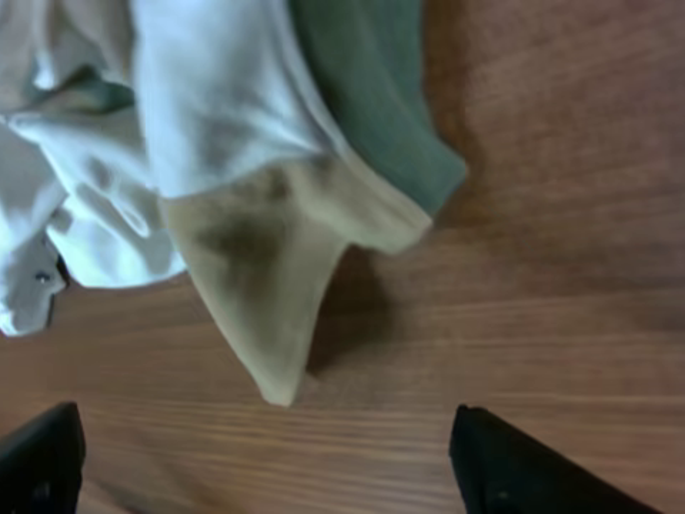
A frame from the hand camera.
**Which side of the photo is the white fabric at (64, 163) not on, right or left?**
Right.

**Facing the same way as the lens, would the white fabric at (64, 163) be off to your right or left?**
Left.

